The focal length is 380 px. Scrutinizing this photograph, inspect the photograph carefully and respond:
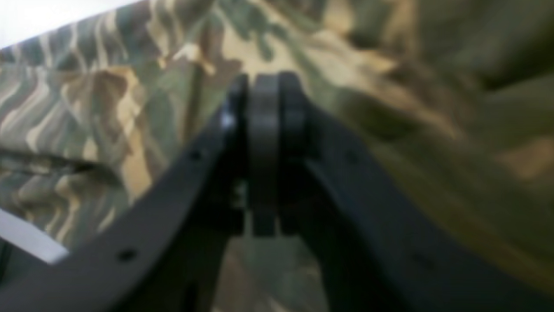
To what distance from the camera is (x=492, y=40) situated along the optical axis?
0.418 feet

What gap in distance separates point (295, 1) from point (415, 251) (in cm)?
14.3

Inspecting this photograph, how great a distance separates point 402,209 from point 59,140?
277 mm

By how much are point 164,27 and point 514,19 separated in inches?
7.26

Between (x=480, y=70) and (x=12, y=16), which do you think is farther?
(x=12, y=16)

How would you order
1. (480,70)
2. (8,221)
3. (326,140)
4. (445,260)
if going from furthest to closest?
(8,221), (480,70), (326,140), (445,260)

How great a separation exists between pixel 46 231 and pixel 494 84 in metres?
0.308

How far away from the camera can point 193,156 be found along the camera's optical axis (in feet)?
0.287

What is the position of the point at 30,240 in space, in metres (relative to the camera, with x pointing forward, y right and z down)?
(0.325, -0.207, 0.070)

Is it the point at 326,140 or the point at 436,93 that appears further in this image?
the point at 436,93

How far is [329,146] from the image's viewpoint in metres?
0.087

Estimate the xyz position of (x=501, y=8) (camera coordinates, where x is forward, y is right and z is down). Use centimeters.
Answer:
(12.6, 7.5, -4.9)

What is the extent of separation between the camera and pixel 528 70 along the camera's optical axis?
12.3 cm

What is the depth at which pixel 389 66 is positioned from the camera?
145mm

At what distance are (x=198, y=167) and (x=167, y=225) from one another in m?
0.019

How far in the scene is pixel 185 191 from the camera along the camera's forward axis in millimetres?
75

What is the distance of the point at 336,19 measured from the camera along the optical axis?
16.2 cm

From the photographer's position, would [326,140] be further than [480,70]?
No

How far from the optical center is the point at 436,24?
0.138m

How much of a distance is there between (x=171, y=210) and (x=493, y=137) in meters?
0.107

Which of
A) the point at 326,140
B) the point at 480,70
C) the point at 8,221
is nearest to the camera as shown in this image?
the point at 326,140

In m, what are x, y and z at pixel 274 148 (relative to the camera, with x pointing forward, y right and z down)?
(0.092, -0.001, -0.002)

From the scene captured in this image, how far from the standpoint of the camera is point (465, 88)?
13.4 cm
